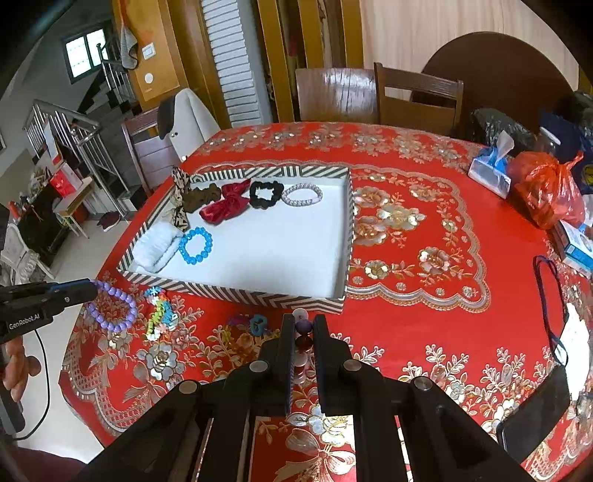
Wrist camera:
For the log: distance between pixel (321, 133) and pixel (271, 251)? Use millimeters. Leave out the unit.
392

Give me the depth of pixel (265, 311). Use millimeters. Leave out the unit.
245

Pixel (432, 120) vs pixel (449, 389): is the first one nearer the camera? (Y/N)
N.

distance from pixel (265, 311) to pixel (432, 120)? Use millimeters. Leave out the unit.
982

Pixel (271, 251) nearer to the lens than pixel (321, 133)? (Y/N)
Y.

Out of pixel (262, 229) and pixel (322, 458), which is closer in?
pixel (322, 458)

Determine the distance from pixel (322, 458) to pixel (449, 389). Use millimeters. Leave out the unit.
140

